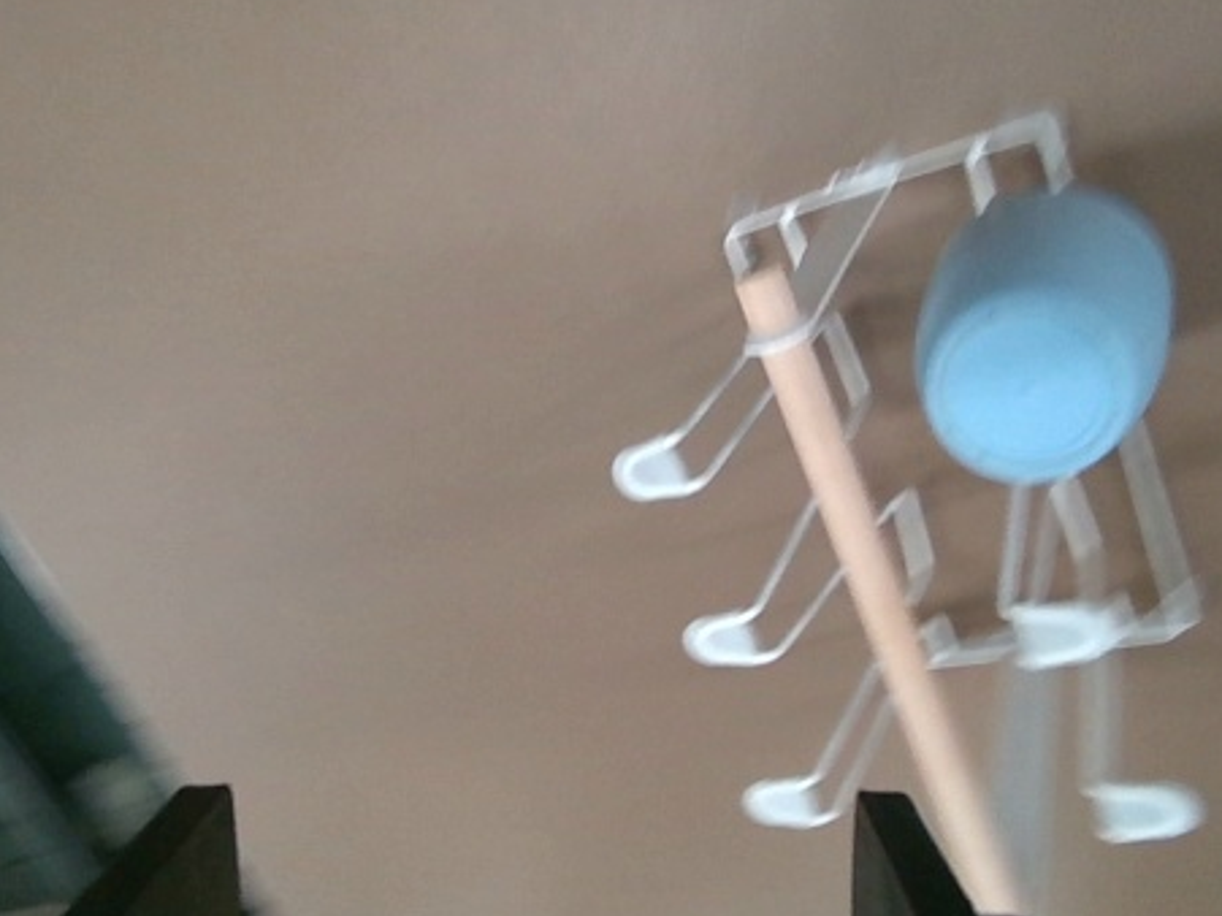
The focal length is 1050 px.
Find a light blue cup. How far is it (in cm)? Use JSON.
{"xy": [1044, 334], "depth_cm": 25.7}
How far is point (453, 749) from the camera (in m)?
0.683
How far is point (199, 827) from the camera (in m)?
0.136
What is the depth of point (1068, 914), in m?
0.556
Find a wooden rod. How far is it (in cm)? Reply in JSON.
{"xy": [768, 296], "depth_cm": 27.2}
